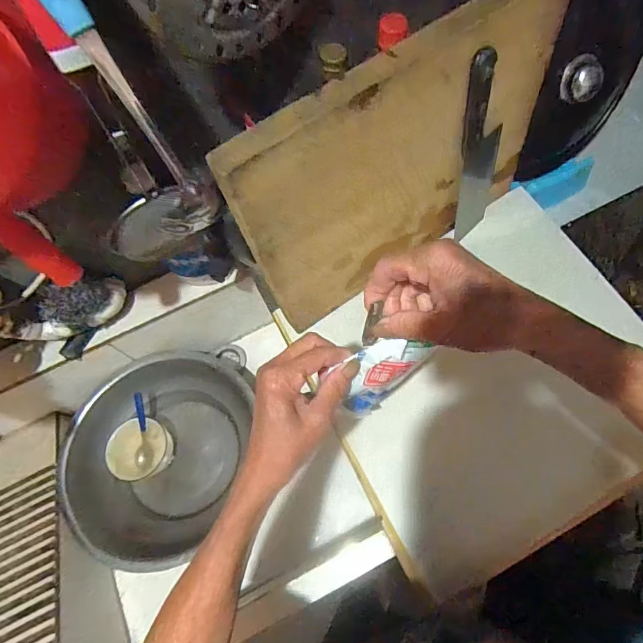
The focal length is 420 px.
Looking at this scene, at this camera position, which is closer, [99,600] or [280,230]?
[280,230]

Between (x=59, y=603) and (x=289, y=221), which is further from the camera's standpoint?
(x=59, y=603)

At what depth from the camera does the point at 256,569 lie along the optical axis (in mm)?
723

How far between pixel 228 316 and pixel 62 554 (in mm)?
470

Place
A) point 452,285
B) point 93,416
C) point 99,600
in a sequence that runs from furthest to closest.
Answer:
1. point 93,416
2. point 99,600
3. point 452,285

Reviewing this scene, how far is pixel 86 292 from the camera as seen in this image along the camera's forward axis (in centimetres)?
64.9

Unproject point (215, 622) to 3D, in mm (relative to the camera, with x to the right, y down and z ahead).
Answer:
(-80, 231, 316)

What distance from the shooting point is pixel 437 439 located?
56.4cm

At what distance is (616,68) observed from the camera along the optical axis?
2.190ft

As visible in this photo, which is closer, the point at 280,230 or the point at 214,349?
the point at 280,230

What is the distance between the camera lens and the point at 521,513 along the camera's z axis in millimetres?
517

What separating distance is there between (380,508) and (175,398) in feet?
1.64

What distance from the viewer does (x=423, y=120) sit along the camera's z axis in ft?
1.56

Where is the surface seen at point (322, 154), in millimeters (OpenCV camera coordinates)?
(3, -166, 426)

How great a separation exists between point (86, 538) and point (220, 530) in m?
0.53

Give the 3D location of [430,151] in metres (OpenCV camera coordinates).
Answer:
(0.139, -0.212, 0.522)

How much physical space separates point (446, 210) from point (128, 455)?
69.8cm

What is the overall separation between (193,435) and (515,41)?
0.83 m

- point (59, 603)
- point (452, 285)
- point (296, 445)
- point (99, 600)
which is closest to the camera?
point (452, 285)

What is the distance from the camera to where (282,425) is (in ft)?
1.04

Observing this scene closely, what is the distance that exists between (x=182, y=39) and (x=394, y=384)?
0.37 m

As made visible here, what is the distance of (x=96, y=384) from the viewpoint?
785mm

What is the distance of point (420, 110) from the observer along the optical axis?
1.521 ft
